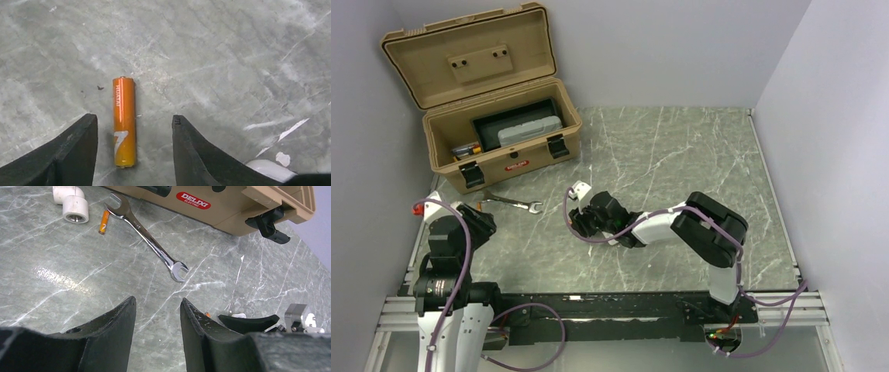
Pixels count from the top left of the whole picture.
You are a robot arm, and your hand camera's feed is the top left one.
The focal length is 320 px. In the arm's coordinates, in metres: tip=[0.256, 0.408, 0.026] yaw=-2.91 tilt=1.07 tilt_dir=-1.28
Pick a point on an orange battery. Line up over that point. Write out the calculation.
Orange battery: at (124, 121)
Where the gripper would land: (136, 122)
Gap right in the picture ≈ -0.006 m
Gap up in the picture ≈ 0.000 m
Picture right, in the arm's axes = (cos(yaw), sin(yaw)) = (cos(-2.91), sin(-2.91)) = (-0.973, -0.230)
Picture up, in the arm's axes = (-sin(yaw), cos(yaw)) = (0.230, -0.973)
Move = gap right × picture right + gap up × picture up = -0.006 × (-0.973, -0.230) + 0.000 × (0.230, -0.973) = (0.006, 0.001) m
New position = tip + move = (0.256, 0.408) + (0.006, 0.001) = (0.262, 0.409) m
Distance to move = √(0.006² + 0.001²) = 0.006 m
Lined up to begin with (within 0.02 m)? 0.006 < 0.02, so yes
